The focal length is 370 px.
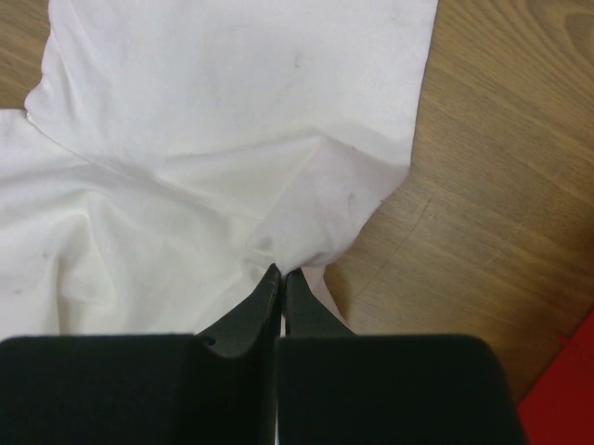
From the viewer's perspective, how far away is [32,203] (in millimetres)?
195

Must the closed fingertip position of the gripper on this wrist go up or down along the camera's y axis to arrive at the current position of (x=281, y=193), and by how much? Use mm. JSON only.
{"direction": "up", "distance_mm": 36}

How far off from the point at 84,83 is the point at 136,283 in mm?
108

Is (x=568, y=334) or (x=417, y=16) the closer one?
(x=417, y=16)

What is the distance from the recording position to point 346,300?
0.670ft

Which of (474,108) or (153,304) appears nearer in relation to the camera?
(474,108)

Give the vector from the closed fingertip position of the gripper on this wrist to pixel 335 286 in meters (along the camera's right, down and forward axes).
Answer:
(0.026, 0.015, 0.054)

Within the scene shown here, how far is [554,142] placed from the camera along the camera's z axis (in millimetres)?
179

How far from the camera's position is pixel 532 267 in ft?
0.634

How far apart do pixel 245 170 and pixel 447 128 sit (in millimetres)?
104

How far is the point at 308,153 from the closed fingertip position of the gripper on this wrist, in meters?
0.069

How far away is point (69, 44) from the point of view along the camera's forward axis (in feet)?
0.601

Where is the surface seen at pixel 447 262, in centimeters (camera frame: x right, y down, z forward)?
(8.0, 2.1, 19.6)

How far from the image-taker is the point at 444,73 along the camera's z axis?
0.175 m

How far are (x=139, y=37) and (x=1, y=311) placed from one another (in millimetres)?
172

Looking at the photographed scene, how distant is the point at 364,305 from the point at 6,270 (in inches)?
7.96

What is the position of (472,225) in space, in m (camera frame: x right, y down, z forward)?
(0.091, 0.001, 0.191)

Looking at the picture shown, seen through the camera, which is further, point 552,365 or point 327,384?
point 552,365

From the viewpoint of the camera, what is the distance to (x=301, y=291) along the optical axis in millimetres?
111

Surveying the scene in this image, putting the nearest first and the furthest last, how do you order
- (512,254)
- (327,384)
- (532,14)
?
(327,384)
(532,14)
(512,254)

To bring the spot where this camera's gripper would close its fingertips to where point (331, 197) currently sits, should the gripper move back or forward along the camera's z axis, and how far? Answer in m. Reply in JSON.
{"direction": "forward", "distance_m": 0.038}

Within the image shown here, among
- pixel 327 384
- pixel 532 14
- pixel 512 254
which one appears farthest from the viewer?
pixel 512 254

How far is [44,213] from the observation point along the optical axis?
0.195 meters

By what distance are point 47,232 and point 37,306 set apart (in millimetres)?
44

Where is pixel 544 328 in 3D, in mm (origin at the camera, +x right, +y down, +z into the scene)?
(136, 58, 200)

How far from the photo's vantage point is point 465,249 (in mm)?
194

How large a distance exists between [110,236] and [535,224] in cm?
22.6
